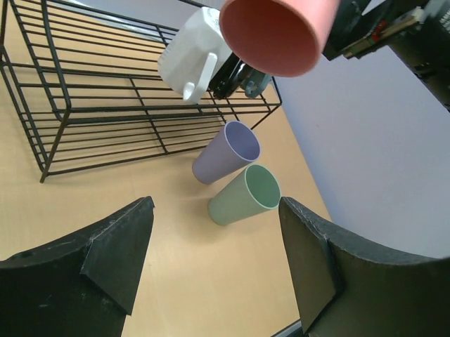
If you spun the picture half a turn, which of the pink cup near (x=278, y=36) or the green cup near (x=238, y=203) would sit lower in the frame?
the pink cup
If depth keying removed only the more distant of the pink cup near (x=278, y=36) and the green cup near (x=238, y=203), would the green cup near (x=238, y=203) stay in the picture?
no
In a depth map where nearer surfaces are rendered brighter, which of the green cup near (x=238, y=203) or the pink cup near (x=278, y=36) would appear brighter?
the pink cup
